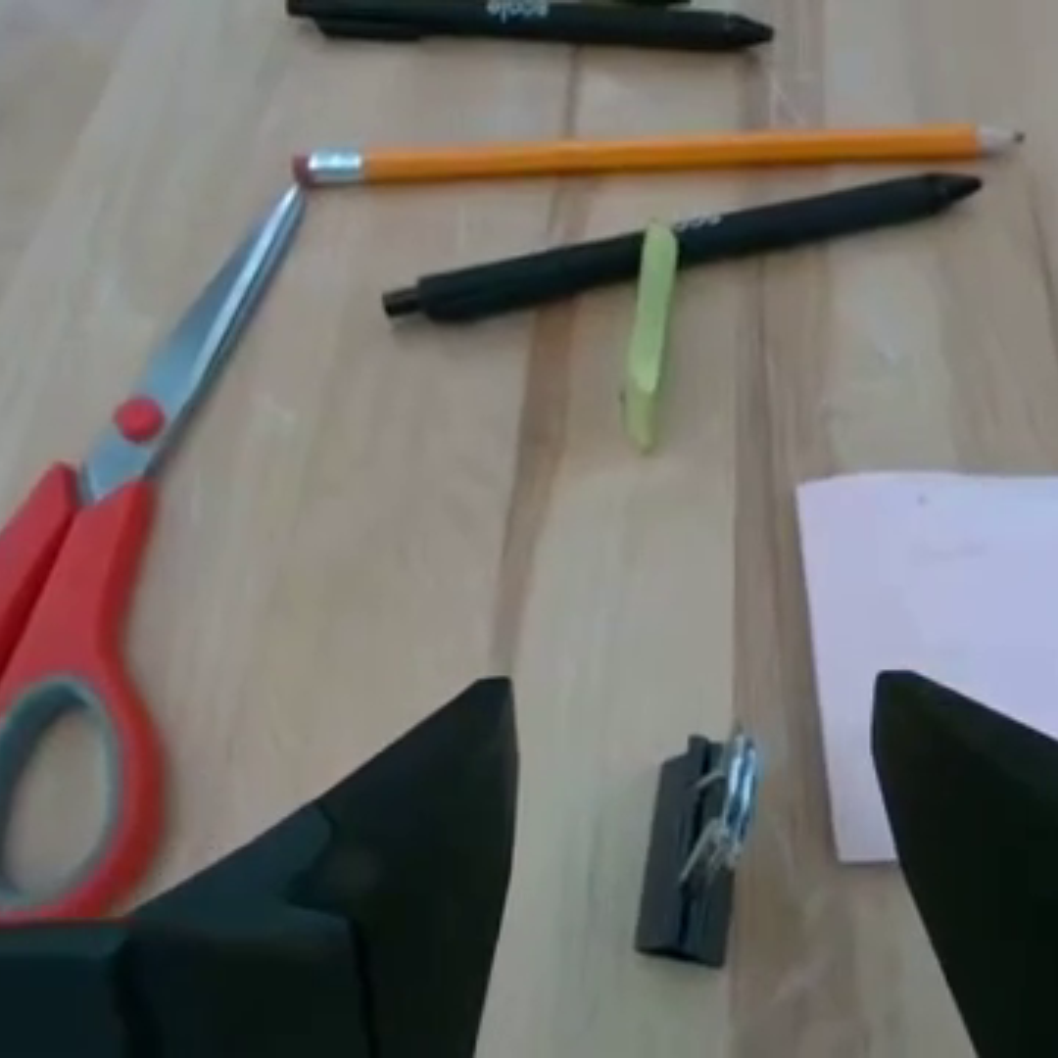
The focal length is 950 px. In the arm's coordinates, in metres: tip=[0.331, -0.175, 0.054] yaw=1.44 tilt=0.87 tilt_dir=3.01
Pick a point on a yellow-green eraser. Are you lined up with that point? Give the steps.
Yellow-green eraser: pixel (653, 330)
Going straight down, the gripper lands at: (664, 828)
Gap right in the image ≈ 0.000 m
Gap up in the image ≈ 0.098 m
Image right, in the arm's axes = (cos(yaw), sin(yaw)) = (cos(1.44), sin(1.44)) = (0.130, 0.991)
Image up, in the arm's axes = (-sin(yaw), cos(yaw)) = (-0.991, 0.130)
Move = gap right × image right + gap up × image up = 0.000 × (0.130, 0.991) + 0.098 × (-0.991, 0.130) = (-0.097, 0.013) m
Goal = tip + move = (0.331, -0.175) + (-0.097, 0.013) = (0.234, -0.162) m
Length of the move = √((-0.097)² + 0.013²) = 0.098 m
Lined up (within 0.02 m)? 0.098 ≥ 0.02, so no
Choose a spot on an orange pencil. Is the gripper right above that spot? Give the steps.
Orange pencil: pixel (653, 148)
Going straight down, the gripper lands at: (664, 828)
Gap right in the image ≈ 0.003 m
Gap up in the image ≈ 0.170 m
Image right, in the arm's axes = (cos(yaw), sin(yaw)) = (cos(1.44), sin(1.44)) = (0.130, 0.991)
Image up, in the arm's axes = (-sin(yaw), cos(yaw)) = (-0.991, 0.130)
Move = gap right × image right + gap up × image up = 0.003 × (0.130, 0.991) + 0.170 × (-0.991, 0.130) = (-0.168, 0.025) m
Goal = tip + move = (0.331, -0.175) + (-0.168, 0.025) = (0.163, -0.150) m
Length of the move = √((-0.168)² + 0.025²) = 0.170 m
Lined up (within 0.02 m)? 0.170 ≥ 0.02, so no
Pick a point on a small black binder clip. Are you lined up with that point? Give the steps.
Small black binder clip: pixel (697, 856)
Going straight down, the gripper lands at: (664, 828)
Gap right in the image ≈ 0.005 m
Gap up in the image ≈ -0.005 m
Image right, in the arm's axes = (cos(yaw), sin(yaw)) = (cos(1.44), sin(1.44)) = (0.130, 0.991)
Image up, in the arm's axes = (-sin(yaw), cos(yaw)) = (-0.991, 0.130)
Move = gap right × image right + gap up × image up = 0.005 × (0.130, 0.991) + (-0.005) × (-0.991, 0.130) = (0.006, 0.004) m
Goal = tip + move = (0.331, -0.175) + (0.006, 0.004) = (0.337, -0.171) m
Length of the move = √(0.006² + 0.004²) = 0.007 m
Lined up (within 0.02 m)? 0.007 < 0.02, so yes
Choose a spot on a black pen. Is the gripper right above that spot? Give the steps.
Black pen: pixel (695, 242)
Going straight down, the gripper lands at: (664, 828)
Gap right in the image ≈ 0.012 m
Gap up in the image ≈ 0.135 m
Image right, in the arm's axes = (cos(yaw), sin(yaw)) = (cos(1.44), sin(1.44)) = (0.130, 0.991)
Image up, in the arm's axes = (-sin(yaw), cos(yaw)) = (-0.991, 0.130)
Move = gap right × image right + gap up × image up = 0.012 × (0.130, 0.991) + 0.135 × (-0.991, 0.130) = (-0.132, 0.029) m
Goal = tip + move = (0.331, -0.175) + (-0.132, 0.029) = (0.199, -0.146) m
Length of the move = √((-0.132)² + 0.029²) = 0.135 m
Lined up (within 0.02 m)? 0.135 ≥ 0.02, so no
